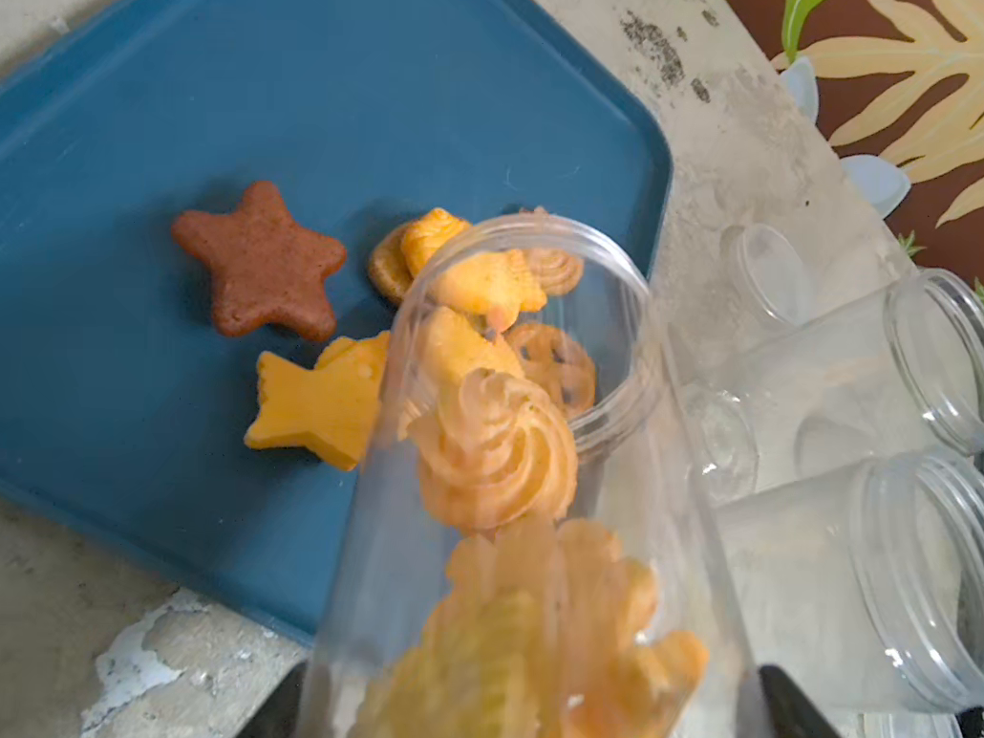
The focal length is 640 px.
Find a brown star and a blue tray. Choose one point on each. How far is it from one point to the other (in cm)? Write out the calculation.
Brown star: at (270, 263), depth ≈ 19.5 cm
Blue tray: at (334, 55), depth ≈ 26.4 cm
Offset in the image plane ≈ 8.8 cm
Depth offset = 26.4 - 19.5 = 6.9 cm
Distance = √(offset in the image plane² + depth offset²) = √(8.8² + 6.9²) = 11.2 cm
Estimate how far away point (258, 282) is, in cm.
19.0
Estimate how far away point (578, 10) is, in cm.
39.8
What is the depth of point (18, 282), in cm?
17.1
